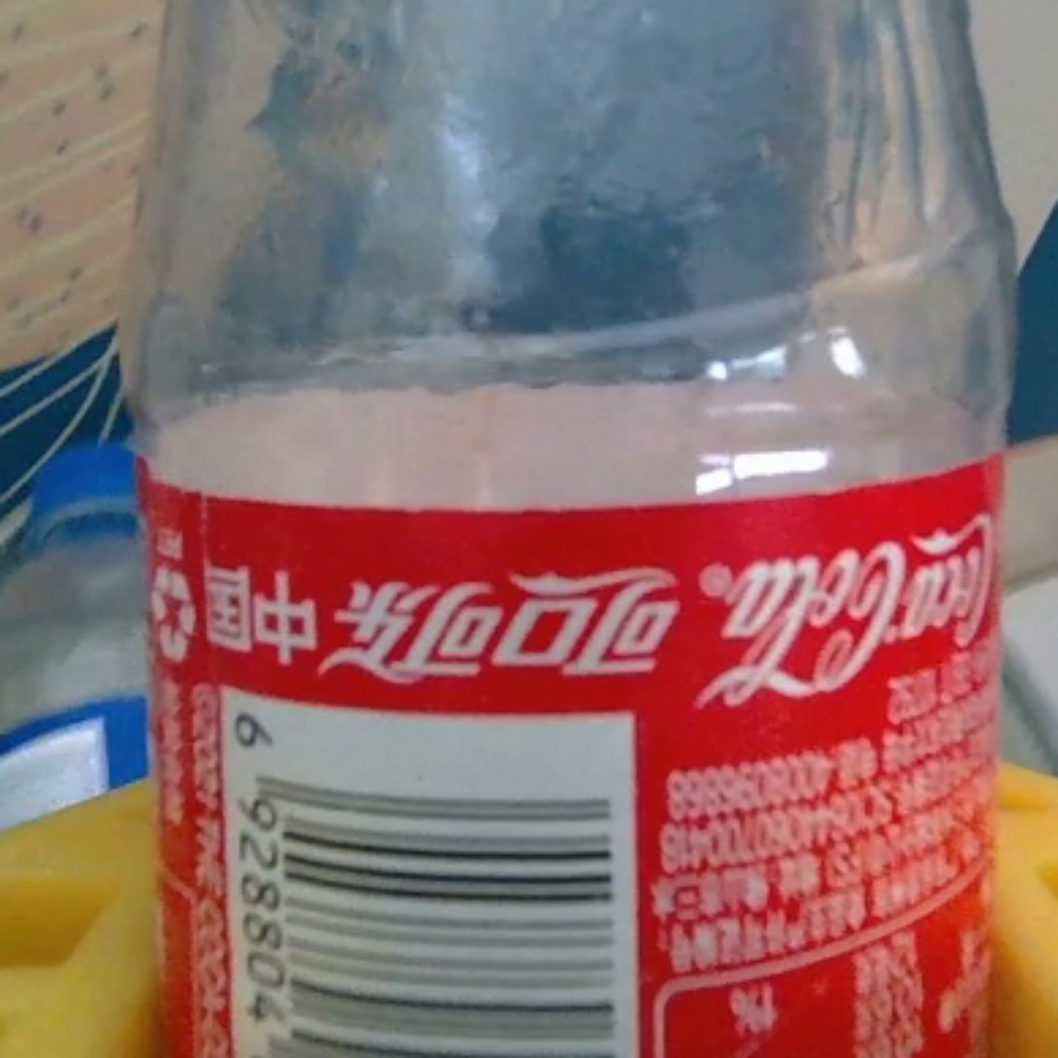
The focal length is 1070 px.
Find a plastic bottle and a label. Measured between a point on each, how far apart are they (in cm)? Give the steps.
Plastic bottle: at (569, 325), depth ≈ 5.7 cm
Label: at (624, 781), depth ≈ 4.8 cm
Offset in the image plane ≈ 2.1 cm
Depth offset = 5.7 − 4.8 = 0.9 cm
Distance = √(offset in the image plane² + depth offset²) = √(2.1² + 0.9²) = 2.3 cm
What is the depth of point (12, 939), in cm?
6.9
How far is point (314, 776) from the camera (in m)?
0.050
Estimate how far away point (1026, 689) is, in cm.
63.4
